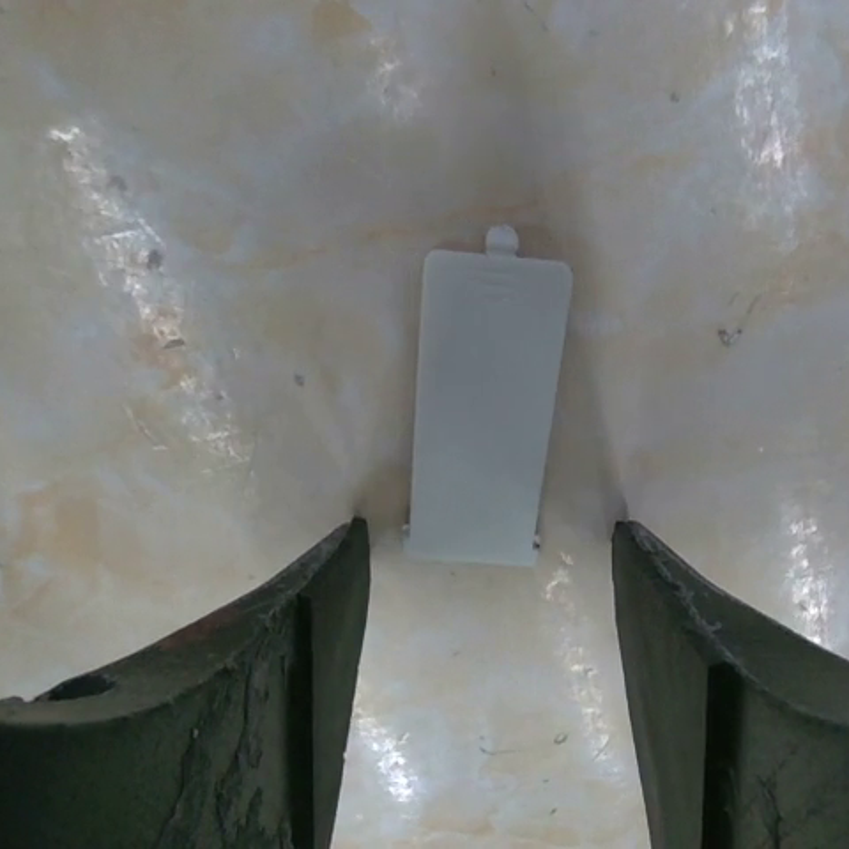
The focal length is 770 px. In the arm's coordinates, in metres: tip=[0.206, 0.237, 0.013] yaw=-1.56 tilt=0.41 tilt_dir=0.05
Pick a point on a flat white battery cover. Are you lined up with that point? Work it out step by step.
Flat white battery cover: pixel (489, 407)
Where the gripper would land: (489, 534)
Offset right in the image: about 0.000 m
Offset up in the image: about 0.028 m
Image right, in the arm's axes = (cos(yaw), sin(yaw)) = (cos(-1.56), sin(-1.56)) = (0.011, -1.000)
Image up, in the arm's axes = (-sin(yaw), cos(yaw)) = (1.000, 0.011)
Move = offset right * image right + offset up * image up = 0.000 * (0.011, -1.000) + 0.028 * (1.000, 0.011) = (0.028, 0.000) m
Target = tip + move = (0.206, 0.237) + (0.028, 0.000) = (0.234, 0.237) m
Distance to move = sqrt(0.028^2 + 0.000^2) = 0.028 m
Lined up (within 0.02 m)? 0.028 >= 0.02, so no
